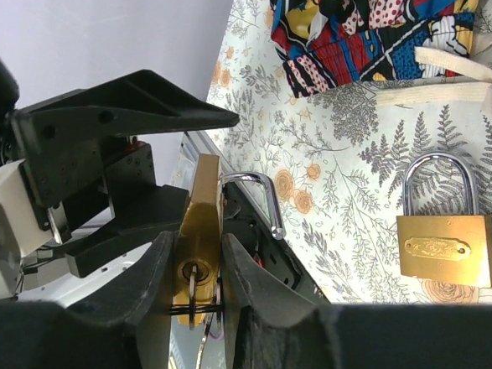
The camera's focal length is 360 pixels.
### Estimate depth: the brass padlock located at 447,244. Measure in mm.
about 264 millimeters

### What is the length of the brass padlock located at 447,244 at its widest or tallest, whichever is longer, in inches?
about 3.8 inches

